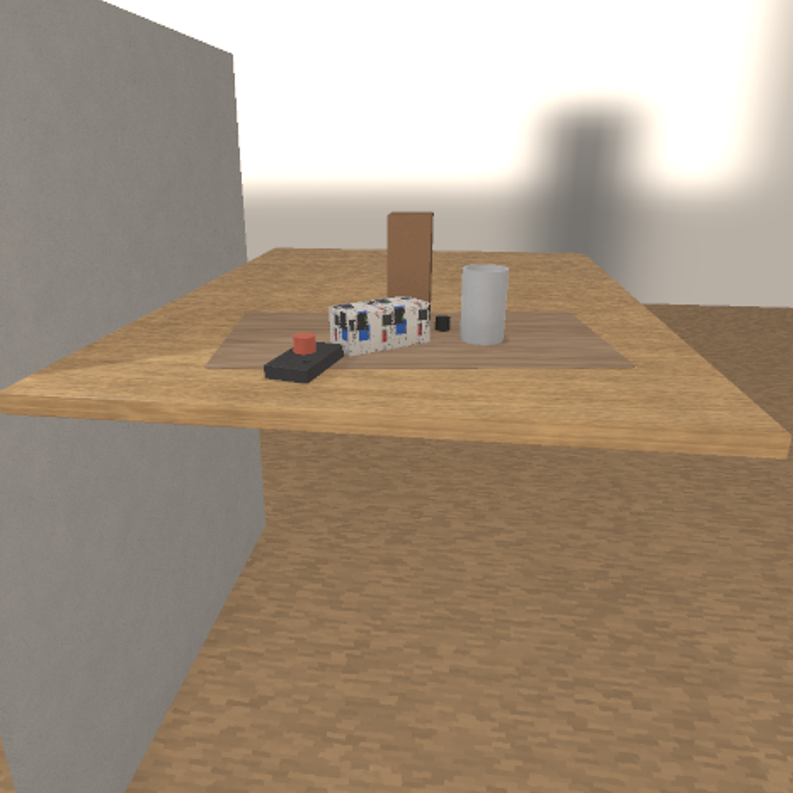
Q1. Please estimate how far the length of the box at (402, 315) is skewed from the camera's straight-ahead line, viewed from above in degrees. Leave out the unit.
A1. 57

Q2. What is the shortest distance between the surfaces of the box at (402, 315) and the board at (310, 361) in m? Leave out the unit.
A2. 0.007

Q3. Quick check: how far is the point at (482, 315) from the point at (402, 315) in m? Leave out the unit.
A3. 0.114

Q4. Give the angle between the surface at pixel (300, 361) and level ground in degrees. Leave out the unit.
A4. 3

